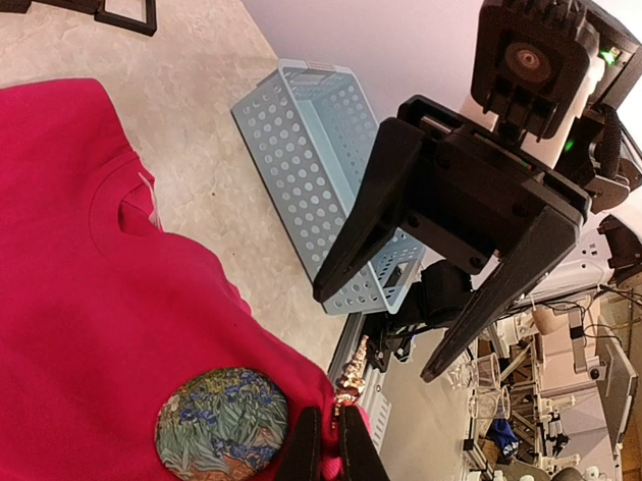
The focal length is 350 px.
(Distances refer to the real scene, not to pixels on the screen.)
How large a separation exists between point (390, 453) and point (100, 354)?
1.419 ft

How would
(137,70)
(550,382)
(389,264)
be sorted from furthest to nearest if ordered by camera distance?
(550,382), (389,264), (137,70)

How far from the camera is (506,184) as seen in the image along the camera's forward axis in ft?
0.421

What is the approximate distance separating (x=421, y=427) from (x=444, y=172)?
541 mm

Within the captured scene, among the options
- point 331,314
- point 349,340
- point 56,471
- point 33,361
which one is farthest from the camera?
point 349,340

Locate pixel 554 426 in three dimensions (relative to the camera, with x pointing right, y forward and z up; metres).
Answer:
(2.232, 2.581, -1.785)

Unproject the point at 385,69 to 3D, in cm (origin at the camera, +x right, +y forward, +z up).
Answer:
(10.2, 51.4, 26.9)

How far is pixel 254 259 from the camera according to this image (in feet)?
1.139

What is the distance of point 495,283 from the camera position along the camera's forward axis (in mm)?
114

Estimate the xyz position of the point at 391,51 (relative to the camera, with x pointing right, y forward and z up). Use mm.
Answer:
(110, 494, 293)

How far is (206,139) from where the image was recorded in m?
0.334

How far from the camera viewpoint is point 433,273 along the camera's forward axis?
466mm

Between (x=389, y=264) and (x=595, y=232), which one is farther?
(x=389, y=264)

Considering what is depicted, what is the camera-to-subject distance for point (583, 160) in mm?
183

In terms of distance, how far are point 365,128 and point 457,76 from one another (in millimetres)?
170

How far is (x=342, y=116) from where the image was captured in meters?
0.515

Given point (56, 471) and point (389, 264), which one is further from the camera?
point (389, 264)

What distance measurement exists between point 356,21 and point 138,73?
1.172ft

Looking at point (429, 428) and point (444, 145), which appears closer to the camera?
point (444, 145)

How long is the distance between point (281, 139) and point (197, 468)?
0.321 metres

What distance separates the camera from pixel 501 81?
0.328 ft

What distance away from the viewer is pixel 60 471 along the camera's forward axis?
0.398ft

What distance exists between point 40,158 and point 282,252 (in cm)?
26.0
